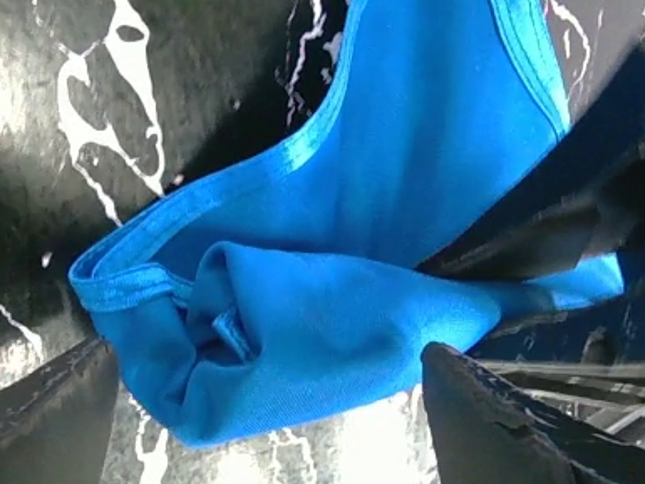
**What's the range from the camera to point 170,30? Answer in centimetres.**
It's roughly 16.1 centimetres from the lens.

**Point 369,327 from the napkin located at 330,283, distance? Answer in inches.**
Estimated: 0.6 inches.

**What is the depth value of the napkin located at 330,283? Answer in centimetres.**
Around 16.1 centimetres.

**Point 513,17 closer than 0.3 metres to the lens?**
yep

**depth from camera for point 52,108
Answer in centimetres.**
Depth: 14.6 centimetres.

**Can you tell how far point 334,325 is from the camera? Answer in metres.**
Close to 0.152 metres.

